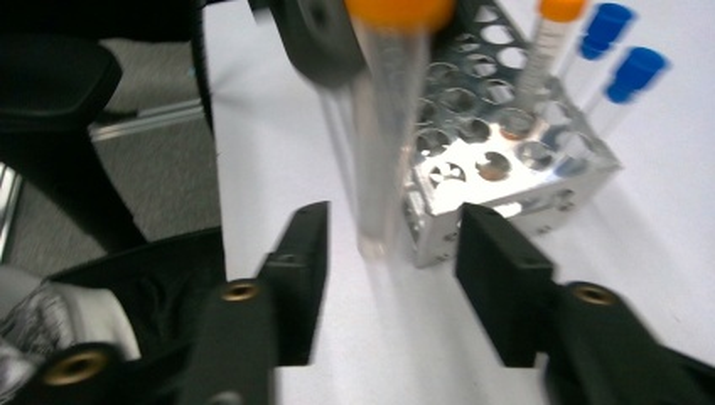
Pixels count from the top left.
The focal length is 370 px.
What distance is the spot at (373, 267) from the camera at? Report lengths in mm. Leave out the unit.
238
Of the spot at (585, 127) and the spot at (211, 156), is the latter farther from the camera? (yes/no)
Yes
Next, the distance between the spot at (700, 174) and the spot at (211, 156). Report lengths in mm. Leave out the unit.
1146
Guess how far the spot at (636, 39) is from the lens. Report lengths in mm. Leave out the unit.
328
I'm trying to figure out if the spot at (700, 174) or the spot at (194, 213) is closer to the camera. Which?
spot at (700, 174)
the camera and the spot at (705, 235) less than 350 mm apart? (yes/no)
Yes
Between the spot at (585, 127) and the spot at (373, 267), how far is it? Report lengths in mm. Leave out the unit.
143
